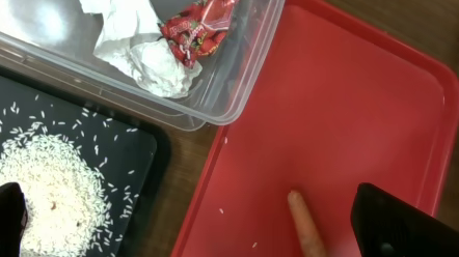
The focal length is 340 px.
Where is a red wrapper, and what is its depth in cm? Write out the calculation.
Position in the image: (201, 29)
Opposite edges: (197, 2), (223, 40)
Apparent span = sqrt((223 - 197)^2 + (40 - 2)^2) = 46 px
Physical span: about 5.1 cm
Depth = focal length * physical span / apparent span = 340 * 5.1 / 46 = 37.7 cm
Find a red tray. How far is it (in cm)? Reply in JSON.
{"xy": [357, 102], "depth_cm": 42.1}
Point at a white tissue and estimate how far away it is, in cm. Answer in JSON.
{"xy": [123, 8], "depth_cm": 32.7}
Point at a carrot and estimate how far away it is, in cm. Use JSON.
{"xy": [306, 231], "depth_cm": 36.6}
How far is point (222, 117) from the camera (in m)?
0.279
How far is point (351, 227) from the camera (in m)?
0.402
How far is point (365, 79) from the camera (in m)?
0.426
